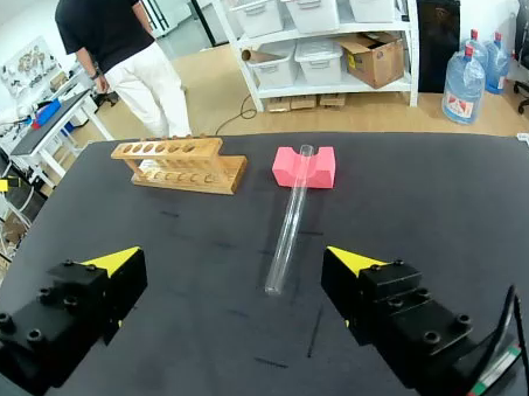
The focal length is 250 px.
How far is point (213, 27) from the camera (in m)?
3.320
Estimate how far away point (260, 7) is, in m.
1.216
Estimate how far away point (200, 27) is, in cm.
340.5
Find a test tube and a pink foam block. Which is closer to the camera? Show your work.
Test tube: at (285, 245), depth ≈ 27.4 cm
Pink foam block: at (321, 164), depth ≈ 30.2 cm
Depths: 27.4 < 30.2
Closer: test tube
